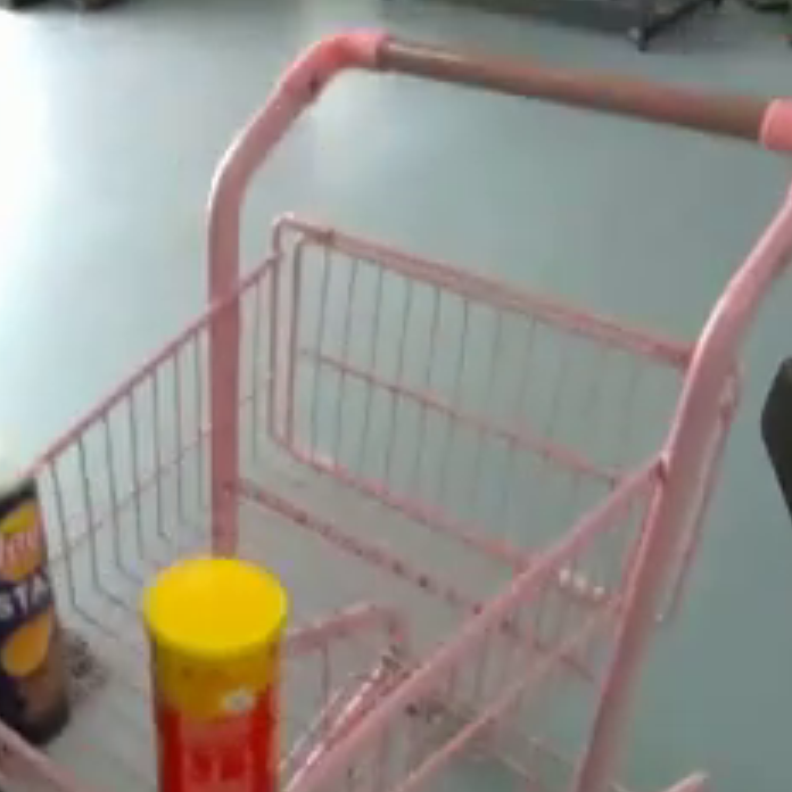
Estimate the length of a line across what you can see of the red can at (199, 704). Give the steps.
Physical size ≈ 5.6 cm
Opposite edges: (155, 704), (274, 704)
Apparent size = 274 - 155 = 119 px
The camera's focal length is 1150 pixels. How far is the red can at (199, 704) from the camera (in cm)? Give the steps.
Depth = focal length × physical size / apparent size = 1150 × 5.6 / 119 = 54.1 cm
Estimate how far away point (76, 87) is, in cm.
317.0
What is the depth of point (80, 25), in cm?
353.7
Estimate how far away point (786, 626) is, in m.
1.482
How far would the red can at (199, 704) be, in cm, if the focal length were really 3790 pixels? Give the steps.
Depth = focal length × physical size / apparent size = 3790 × 5.6 / 119 = 178.4 cm
